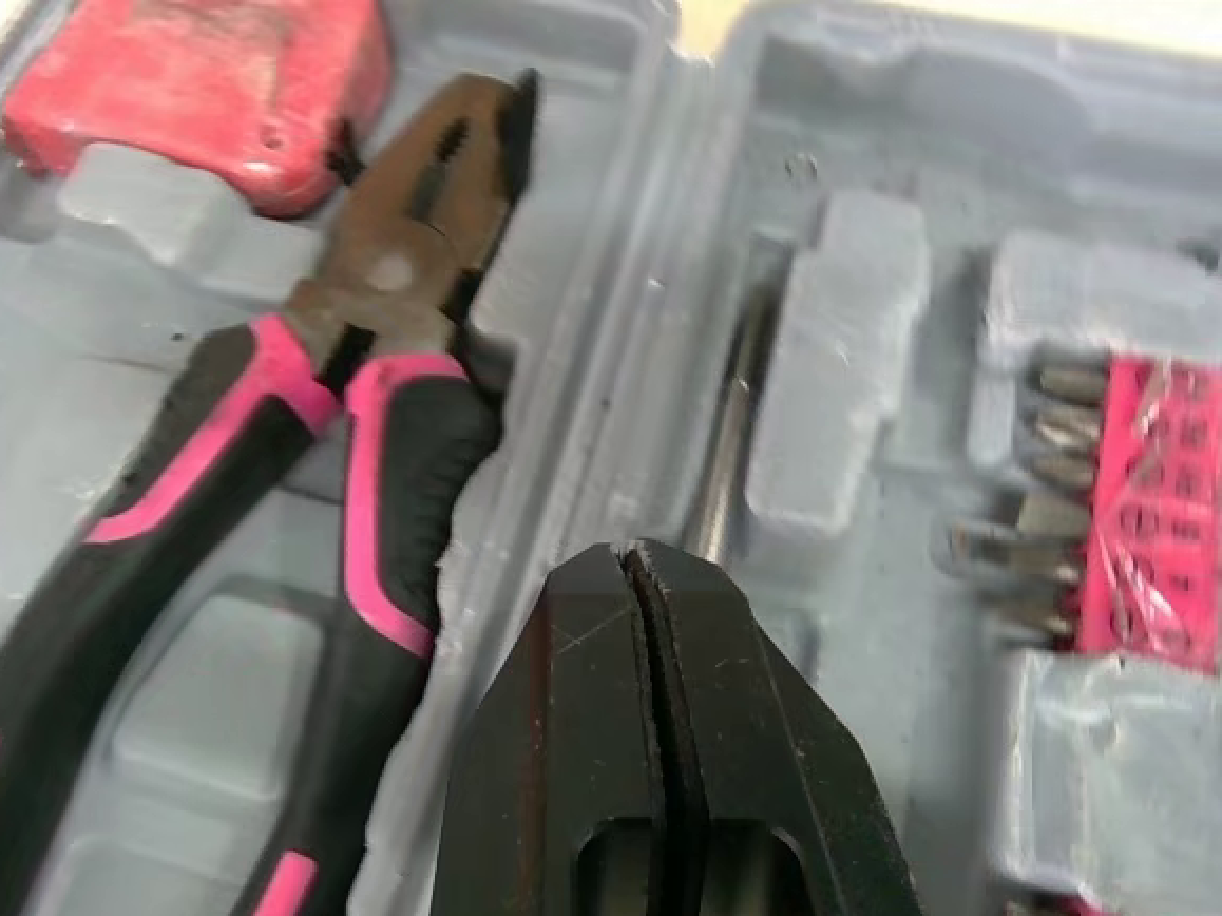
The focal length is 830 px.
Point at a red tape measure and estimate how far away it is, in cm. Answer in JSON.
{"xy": [201, 96], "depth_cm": 13.9}
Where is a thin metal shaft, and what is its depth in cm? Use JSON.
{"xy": [729, 452], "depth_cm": 12.3}
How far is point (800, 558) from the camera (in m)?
0.118
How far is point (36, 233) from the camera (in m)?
0.139
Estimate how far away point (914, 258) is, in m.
0.133
